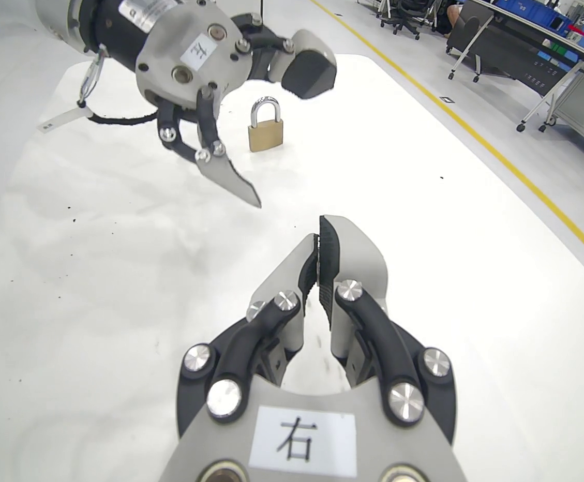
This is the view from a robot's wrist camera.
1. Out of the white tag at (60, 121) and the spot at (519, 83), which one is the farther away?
spot at (519, 83)
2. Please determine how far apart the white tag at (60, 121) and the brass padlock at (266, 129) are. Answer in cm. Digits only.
28.8
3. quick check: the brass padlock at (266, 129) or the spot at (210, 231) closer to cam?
spot at (210, 231)
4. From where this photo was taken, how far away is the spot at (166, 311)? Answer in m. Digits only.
0.192
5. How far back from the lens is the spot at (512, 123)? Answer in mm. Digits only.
2055
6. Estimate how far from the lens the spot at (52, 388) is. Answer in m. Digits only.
0.160
